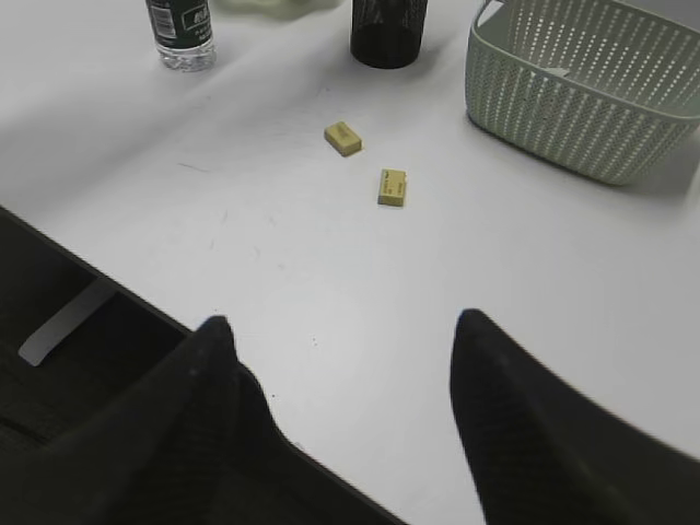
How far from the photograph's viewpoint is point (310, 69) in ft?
1.86

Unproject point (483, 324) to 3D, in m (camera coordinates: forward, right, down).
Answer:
(0.111, 0.027, 0.017)

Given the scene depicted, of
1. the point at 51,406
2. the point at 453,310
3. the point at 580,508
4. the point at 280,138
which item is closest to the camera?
the point at 580,508

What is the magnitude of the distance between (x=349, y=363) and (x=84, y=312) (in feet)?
3.44

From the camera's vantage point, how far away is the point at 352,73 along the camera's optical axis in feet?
1.85

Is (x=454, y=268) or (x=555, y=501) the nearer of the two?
(x=555, y=501)

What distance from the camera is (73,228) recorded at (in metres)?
0.43

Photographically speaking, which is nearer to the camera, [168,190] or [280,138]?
[168,190]

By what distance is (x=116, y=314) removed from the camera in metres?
1.22

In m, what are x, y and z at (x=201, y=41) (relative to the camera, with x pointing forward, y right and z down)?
(0.537, -0.150, -0.200)

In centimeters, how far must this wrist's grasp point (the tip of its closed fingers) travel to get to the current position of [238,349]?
26.3

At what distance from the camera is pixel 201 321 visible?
380 millimetres

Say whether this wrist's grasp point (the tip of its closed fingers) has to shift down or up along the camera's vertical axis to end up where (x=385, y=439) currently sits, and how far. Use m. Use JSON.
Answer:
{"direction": "down", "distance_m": 0.096}

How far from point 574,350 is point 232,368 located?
32.0 cm

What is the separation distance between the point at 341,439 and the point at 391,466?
34 millimetres

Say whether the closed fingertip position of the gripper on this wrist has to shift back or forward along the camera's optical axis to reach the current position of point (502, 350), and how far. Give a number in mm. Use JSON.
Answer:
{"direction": "back", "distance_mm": 22}

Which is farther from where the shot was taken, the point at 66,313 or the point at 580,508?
the point at 66,313

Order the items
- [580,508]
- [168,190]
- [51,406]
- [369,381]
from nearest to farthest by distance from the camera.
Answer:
[580,508] < [369,381] < [168,190] < [51,406]

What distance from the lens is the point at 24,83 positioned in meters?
0.53

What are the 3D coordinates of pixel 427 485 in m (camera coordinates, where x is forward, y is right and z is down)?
(0.318, 0.044, 0.143)

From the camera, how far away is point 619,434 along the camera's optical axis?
0.07m

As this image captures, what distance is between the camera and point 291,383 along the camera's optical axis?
1.160 feet

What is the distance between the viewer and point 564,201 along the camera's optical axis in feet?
1.52

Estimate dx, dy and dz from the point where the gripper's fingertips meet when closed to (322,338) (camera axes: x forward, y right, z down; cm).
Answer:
(25.3, -2.0, 4.2)

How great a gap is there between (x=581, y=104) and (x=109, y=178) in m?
0.39

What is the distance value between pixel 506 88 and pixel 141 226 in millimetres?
324

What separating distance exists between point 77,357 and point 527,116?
1078mm
